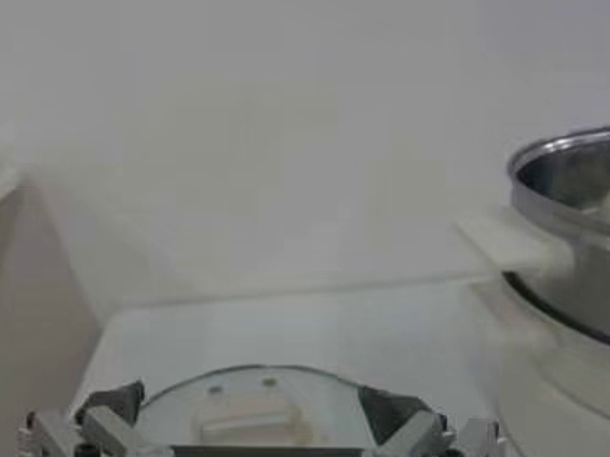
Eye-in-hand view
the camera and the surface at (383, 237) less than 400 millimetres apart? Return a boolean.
false
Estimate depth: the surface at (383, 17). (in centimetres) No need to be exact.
The camera is 62 centimetres from the surface at (383, 17).
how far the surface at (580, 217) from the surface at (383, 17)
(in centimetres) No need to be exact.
Looks like 37 centimetres.
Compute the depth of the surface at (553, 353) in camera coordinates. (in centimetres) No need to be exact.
The depth is 38 centimetres.
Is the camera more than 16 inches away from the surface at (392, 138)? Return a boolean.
true
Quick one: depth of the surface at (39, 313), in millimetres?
Maybe 711 millimetres.
